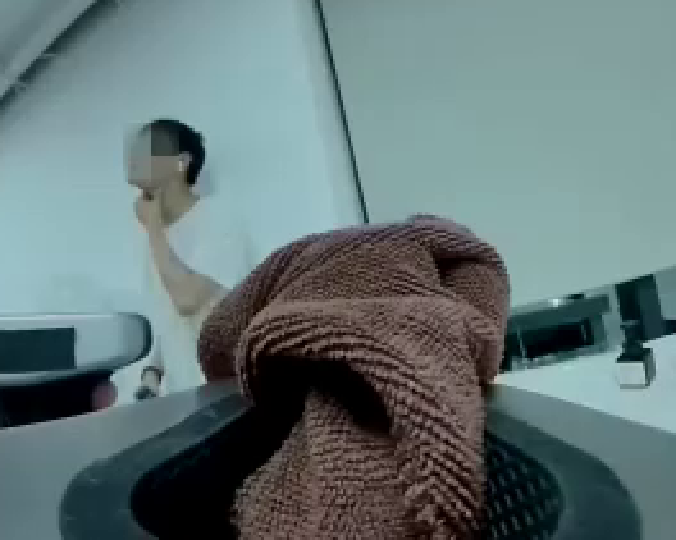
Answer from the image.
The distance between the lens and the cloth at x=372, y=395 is 78 millimetres.
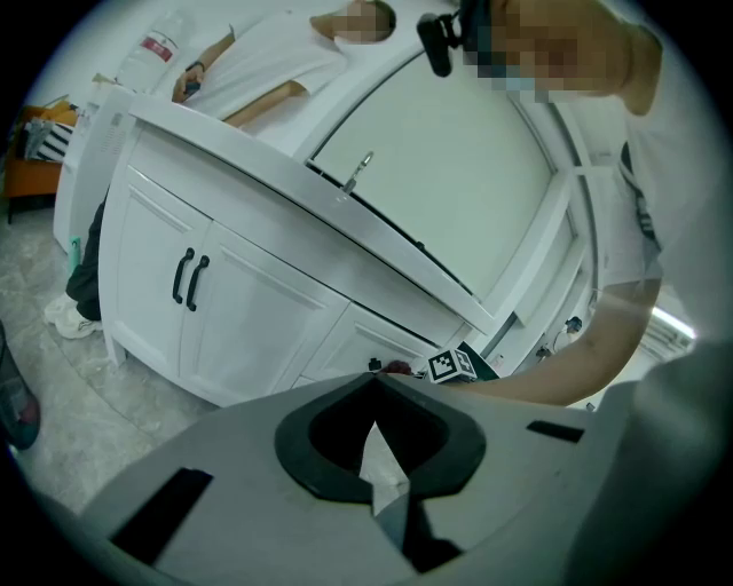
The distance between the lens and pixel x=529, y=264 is 1070 millimetres.
